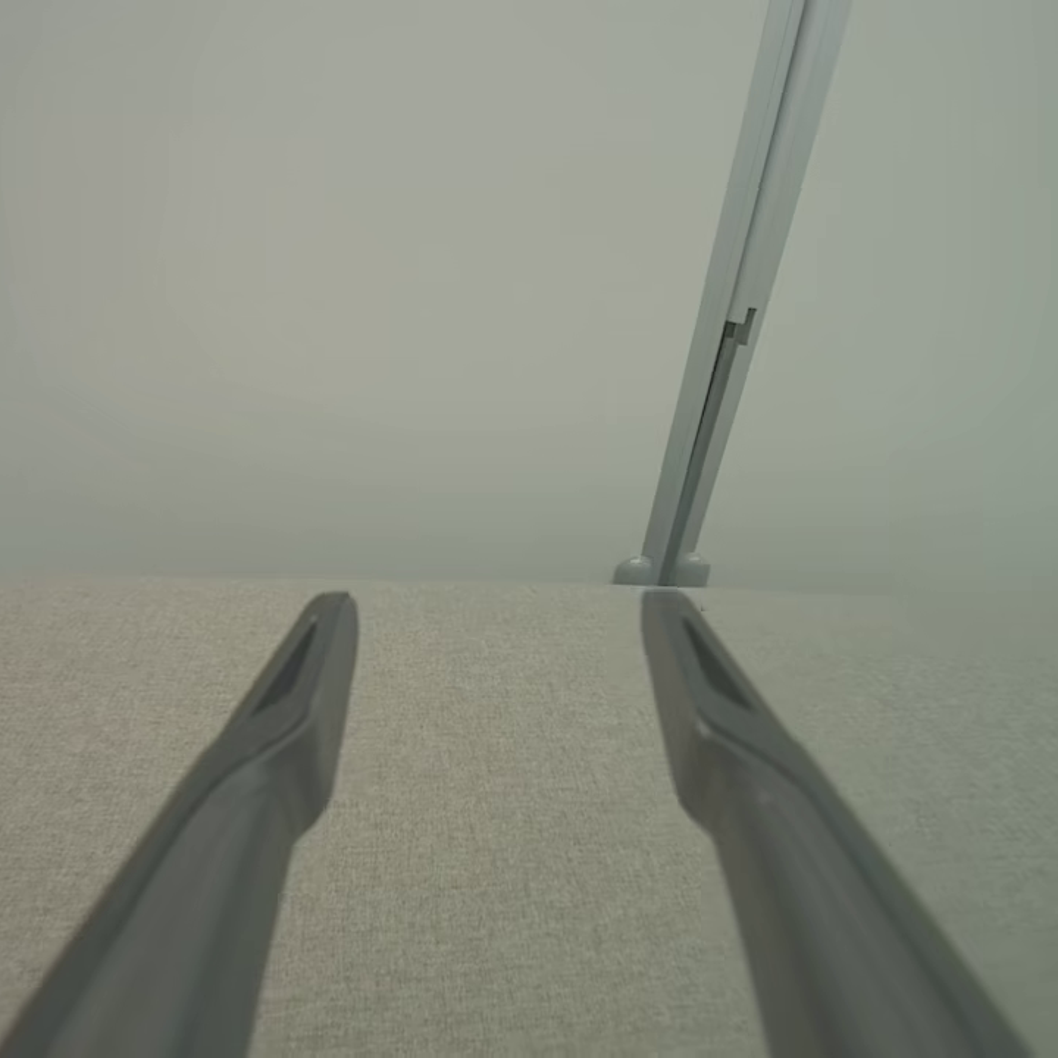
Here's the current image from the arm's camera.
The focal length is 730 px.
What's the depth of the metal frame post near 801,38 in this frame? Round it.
About 58 centimeters

